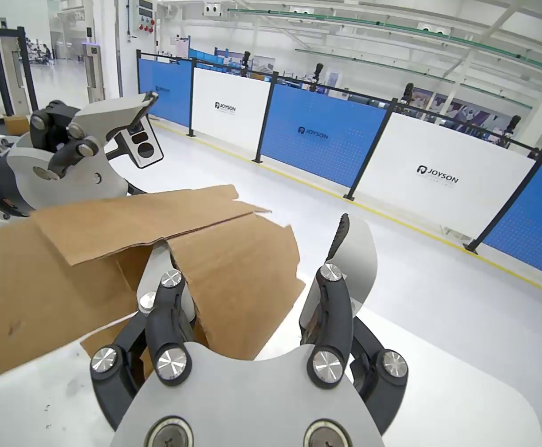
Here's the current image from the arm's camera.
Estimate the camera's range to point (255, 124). about 3.11 m
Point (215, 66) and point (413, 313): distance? about 3.76 m
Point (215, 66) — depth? about 3.03 m
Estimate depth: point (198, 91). about 3.22 m
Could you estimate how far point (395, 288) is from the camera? about 1.56 m
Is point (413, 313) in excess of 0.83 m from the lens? yes
